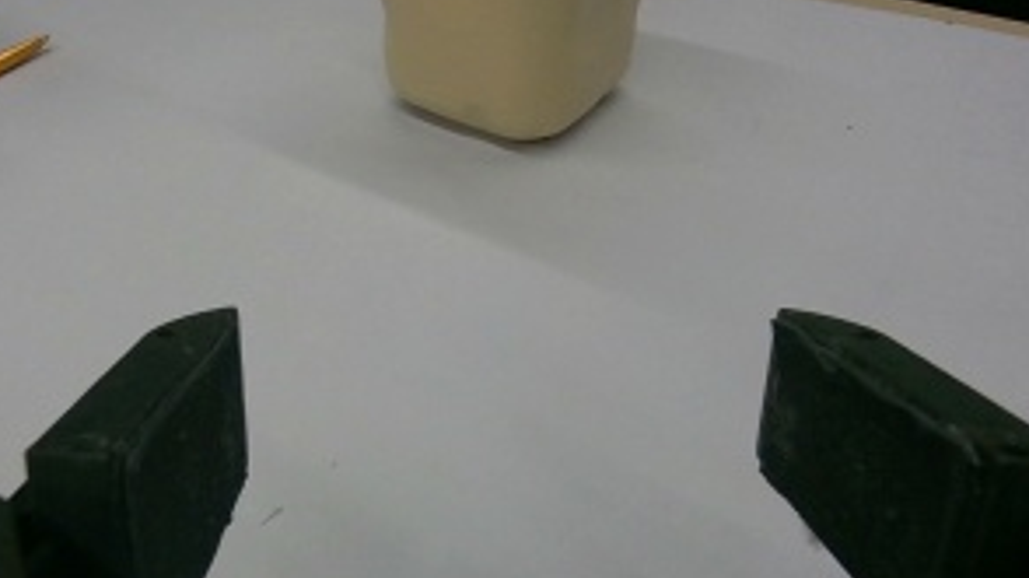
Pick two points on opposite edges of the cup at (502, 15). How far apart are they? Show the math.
Actual span ~ 9.4 cm
Opposite edges: (386, 15), (635, 15)
Span in the image = 635 - 386 = 249 px
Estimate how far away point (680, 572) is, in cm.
16.2
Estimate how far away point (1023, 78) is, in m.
0.326
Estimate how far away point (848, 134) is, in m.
0.295
